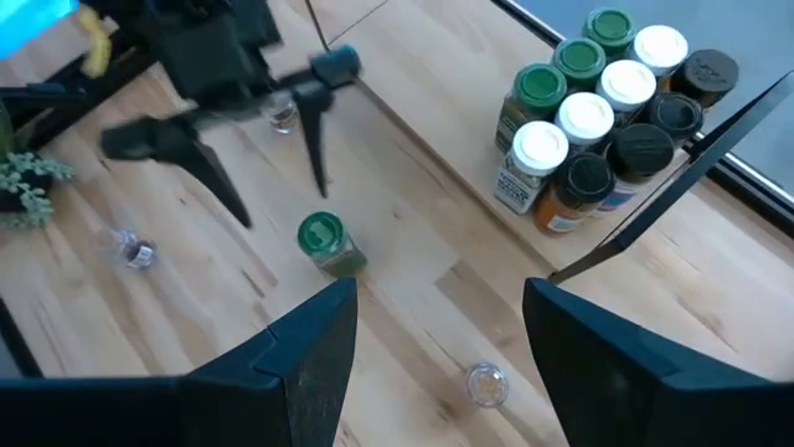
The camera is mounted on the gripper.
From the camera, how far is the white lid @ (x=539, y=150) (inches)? 13.0 in
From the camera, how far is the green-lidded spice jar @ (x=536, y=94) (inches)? 13.6 in
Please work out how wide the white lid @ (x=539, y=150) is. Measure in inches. 1.8 in
